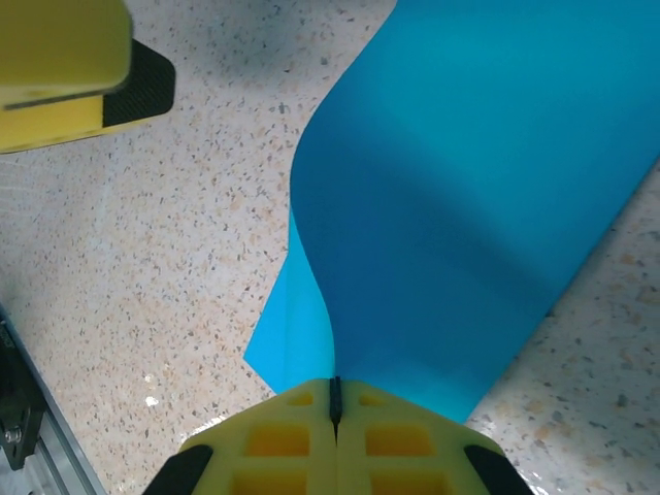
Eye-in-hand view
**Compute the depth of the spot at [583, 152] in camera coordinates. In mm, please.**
104 mm

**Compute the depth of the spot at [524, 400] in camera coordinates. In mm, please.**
113 mm

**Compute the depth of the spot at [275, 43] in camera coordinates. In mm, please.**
177 mm

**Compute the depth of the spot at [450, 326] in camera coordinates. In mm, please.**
124 mm

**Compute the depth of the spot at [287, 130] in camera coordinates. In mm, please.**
171 mm

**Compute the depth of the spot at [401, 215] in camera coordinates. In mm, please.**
135 mm

